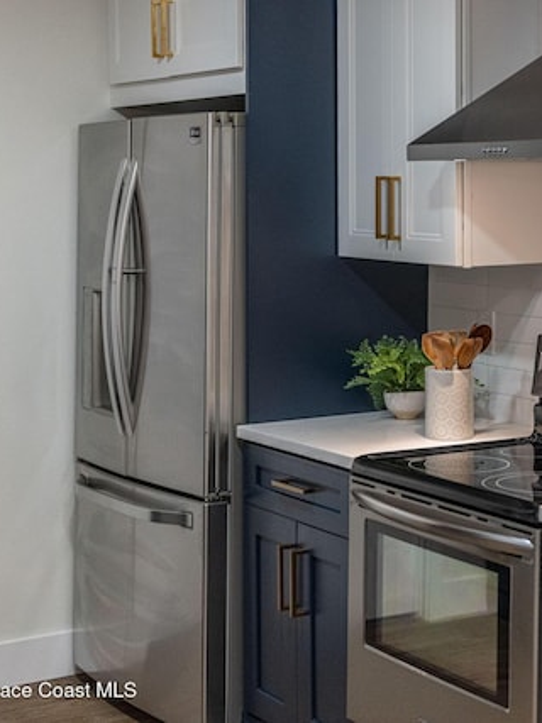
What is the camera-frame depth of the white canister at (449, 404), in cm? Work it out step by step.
Opposite edges: (449, 369), (449, 441)
Actual span parallel to the image plane ≈ 17.8 cm
Apparent span = 441 - 369 = 72 px
Focal length ≈ 1480 px
Depth = focal length * actual span / apparent span = 1480 * 17.8 / 72 = 365.9 cm
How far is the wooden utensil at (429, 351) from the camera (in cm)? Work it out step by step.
Opposite edges: (431, 332), (433, 366)
Actual span parallel to the image plane ≈ 8.6 cm
Apparent span = sqrt((433 - 431)^2 + (366 - 332)^2) = 34 px
Depth = focal length * actual span / apparent span = 1480 * 8.6 / 34 = 374.4 cm
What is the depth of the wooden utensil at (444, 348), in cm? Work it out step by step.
Opposite edges: (444, 331), (444, 369)
Actual span parallel to the image plane ≈ 9.4 cm
Apparent span = 369 - 331 = 38 px
Depth = focal length * actual span / apparent span = 1480 * 9.4 / 38 = 366.1 cm
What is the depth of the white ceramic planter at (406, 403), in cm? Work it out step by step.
Opposite edges: (384, 405), (424, 405)
Actual span parallel to the image plane ≈ 10.7 cm
Apparent span = 424 - 384 = 40 px
Depth = focal length * actual span / apparent span = 1480 * 10.7 / 40 = 395.9 cm
